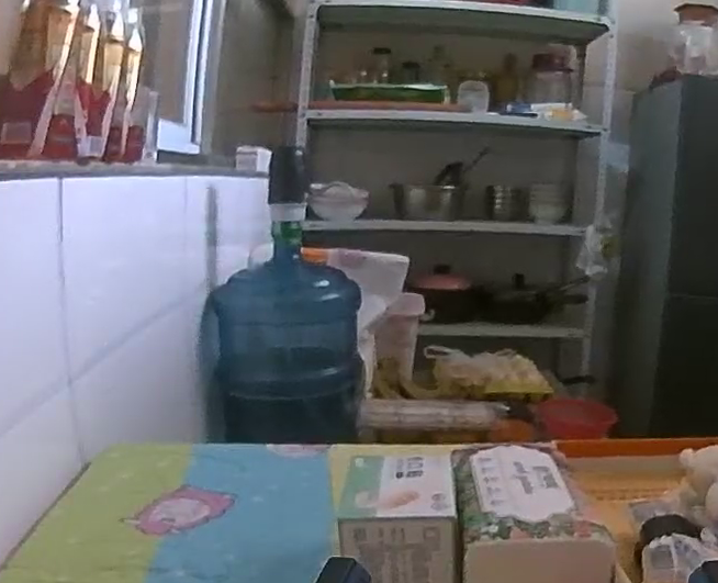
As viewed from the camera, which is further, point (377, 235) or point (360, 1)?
point (377, 235)

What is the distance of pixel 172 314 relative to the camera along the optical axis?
0.972 m

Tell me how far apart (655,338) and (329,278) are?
1.327 metres

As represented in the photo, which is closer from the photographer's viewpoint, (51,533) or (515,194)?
(51,533)

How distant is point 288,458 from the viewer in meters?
0.599

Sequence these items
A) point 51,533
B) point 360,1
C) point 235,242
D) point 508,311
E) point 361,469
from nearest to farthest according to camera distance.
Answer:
point 361,469 → point 51,533 → point 235,242 → point 360,1 → point 508,311

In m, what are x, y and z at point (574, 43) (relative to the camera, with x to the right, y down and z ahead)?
(0.745, -0.947, 2.326)

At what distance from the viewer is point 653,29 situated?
7.750 feet

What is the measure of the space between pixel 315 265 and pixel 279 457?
646 millimetres

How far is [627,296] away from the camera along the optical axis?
2.296 m

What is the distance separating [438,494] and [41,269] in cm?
40.6

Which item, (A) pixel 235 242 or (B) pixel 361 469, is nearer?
(B) pixel 361 469

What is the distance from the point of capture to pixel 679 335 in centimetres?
200.8

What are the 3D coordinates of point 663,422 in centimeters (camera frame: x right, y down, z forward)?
(100.2, 42.4, 205.2)

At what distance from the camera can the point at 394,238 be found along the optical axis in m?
2.405

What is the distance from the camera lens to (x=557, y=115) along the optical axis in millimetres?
2168

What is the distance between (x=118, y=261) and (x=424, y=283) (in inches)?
64.92

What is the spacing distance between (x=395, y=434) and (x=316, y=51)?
1615 millimetres

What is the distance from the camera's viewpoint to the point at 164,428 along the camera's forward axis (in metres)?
0.900

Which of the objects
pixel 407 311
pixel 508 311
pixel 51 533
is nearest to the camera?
pixel 51 533

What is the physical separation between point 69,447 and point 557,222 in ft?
6.851

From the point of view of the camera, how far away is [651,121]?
216.0 cm

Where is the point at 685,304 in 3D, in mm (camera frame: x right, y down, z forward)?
(1034, 24, 1992)
